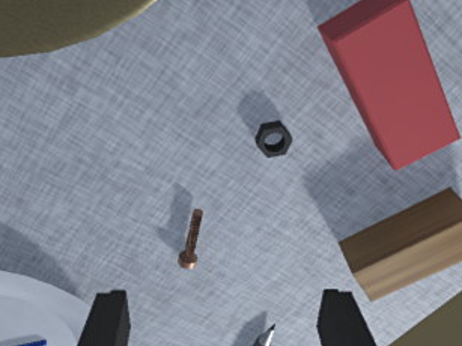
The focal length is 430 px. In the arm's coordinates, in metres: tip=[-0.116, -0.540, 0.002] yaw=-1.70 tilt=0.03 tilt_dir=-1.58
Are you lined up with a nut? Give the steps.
Nut: pixel (277, 146)
Spot straight below the gripper: (212, 161)
Gap right in the image ≈ 0.033 m
Gap up in the image ≈ 0.010 m
Image right, in the arm's axes = (cos(yaw), sin(yaw)) = (cos(-1.70), sin(-1.70)) = (-0.129, -0.992)
Image up, in the arm's axes = (-sin(yaw), cos(yaw)) = (0.992, -0.129)
Move = gap right × image right + gap up × image up = 0.033 × (-0.129, -0.992) + 0.010 × (0.992, -0.129) = (0.006, -0.034) m
New position = tip + move = (-0.116, -0.540) + (0.006, -0.034) = (-0.110, -0.574) m
Distance to move = √(0.006² + (-0.034)²) = 0.035 m
Lined up (within 0.02 m)? 0.035 ≥ 0.02, so no
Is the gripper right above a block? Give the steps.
Block: pixel (390, 77)
Spot straight below the gripper: (212, 161)
Gap right in the image ≈ 0.074 m
Gap up in the image ≈ 0.055 m
Image right, in the arm's axes = (cos(yaw), sin(yaw)) = (cos(-1.70), sin(-1.70)) = (-0.129, -0.992)
Image up, in the arm's axes = (-sin(yaw), cos(yaw)) = (0.992, -0.129)
Move = gap right × image right + gap up × image up = 0.074 × (-0.129, -0.992) + 0.055 × (0.992, -0.129) = (0.045, -0.081) m
New position = tip + move = (-0.116, -0.540) + (0.045, -0.081) = (-0.071, -0.621) m
Distance to move = √(0.045² + (-0.081)²) = 0.093 m
Lined up (within 0.02 m)? 0.093 ≥ 0.02, so no
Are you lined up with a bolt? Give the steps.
Bolt: pixel (188, 253)
Spot straight below the gripper: (212, 161)
Gap right in the image ≈ -0.014 m
Gap up in the image ≈ -0.056 m
Image right, in the arm's axes = (cos(yaw), sin(yaw)) = (cos(-1.70), sin(-1.70)) = (-0.129, -0.992)
Image up, in the arm's axes = (-sin(yaw), cos(yaw)) = (0.992, -0.129)
Move = gap right × image right + gap up × image up = -0.014 × (-0.129, -0.992) + (-0.056) × (0.992, -0.129) = (-0.054, 0.021) m
New position = tip + move = (-0.116, -0.540) + (-0.054, 0.021) = (-0.170, -0.519) m
Distance to move = √((-0.054)² + 0.021²) = 0.058 m
Lined up (within 0.02 m)? 0.058 ≥ 0.02, so no
